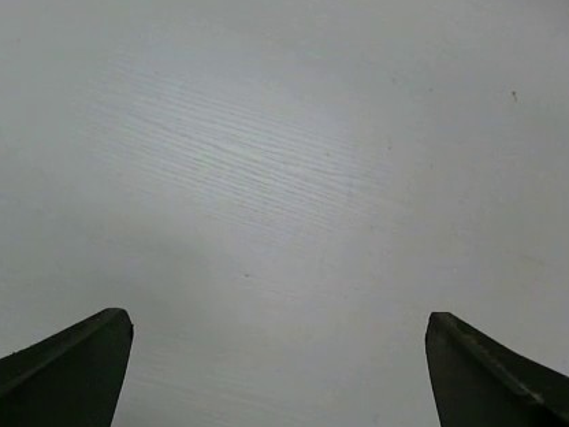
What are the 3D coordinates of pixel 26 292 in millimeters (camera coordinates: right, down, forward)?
(-194, 59, 402)

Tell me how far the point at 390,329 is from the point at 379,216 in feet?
0.328

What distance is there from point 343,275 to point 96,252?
20.3cm

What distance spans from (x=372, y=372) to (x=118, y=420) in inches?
8.51

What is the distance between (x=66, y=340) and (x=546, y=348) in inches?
19.88

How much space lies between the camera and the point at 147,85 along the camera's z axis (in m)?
0.434

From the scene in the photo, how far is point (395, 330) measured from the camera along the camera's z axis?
0.470 m

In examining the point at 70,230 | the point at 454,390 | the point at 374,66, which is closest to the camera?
the point at 454,390

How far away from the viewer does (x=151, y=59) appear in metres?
0.436

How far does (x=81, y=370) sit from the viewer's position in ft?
0.384

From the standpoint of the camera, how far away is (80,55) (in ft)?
1.391

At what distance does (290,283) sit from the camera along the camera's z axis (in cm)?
45.0

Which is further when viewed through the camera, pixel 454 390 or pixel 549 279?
pixel 549 279

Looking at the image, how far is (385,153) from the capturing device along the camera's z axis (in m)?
0.478

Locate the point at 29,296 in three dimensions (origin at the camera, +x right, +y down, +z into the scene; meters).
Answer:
(-0.192, 0.062, 0.402)

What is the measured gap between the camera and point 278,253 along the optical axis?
1.474 feet

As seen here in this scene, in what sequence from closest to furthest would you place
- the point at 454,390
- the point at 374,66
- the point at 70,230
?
1. the point at 454,390
2. the point at 70,230
3. the point at 374,66

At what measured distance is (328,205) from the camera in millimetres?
463

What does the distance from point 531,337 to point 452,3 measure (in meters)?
0.322

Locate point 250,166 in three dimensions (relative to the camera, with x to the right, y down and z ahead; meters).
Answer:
(-0.027, -0.038, 0.449)

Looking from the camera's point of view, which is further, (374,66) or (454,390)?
(374,66)

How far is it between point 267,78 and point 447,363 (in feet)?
1.202
